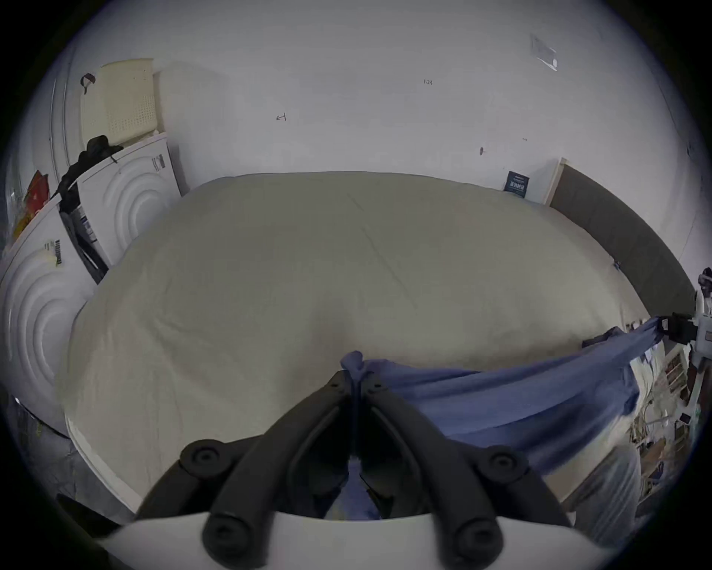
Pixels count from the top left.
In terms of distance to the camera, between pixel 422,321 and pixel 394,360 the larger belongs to pixel 422,321.
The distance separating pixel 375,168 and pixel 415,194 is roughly 14.8 in.
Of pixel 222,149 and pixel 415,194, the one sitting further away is pixel 222,149.
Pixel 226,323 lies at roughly 11.0 in from the camera.
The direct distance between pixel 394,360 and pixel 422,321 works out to 3.0 in.
